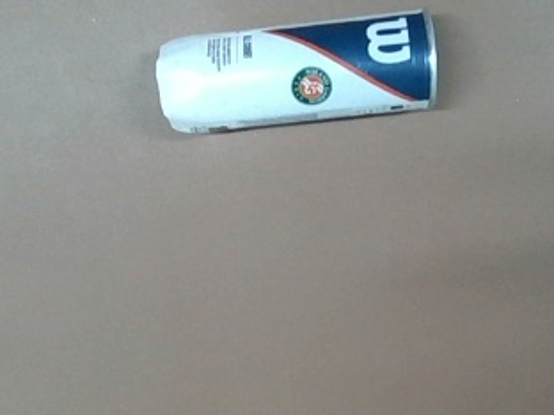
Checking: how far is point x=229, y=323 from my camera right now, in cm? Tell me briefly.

Somewhere near 63.4 cm.

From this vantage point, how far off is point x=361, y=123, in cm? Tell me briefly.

Depth: 59.7 cm.

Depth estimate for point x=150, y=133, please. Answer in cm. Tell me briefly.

Looks like 61.2 cm.

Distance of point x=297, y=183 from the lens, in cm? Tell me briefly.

Looks like 60.9 cm.

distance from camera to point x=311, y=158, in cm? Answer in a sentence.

I'd say 60.5 cm.

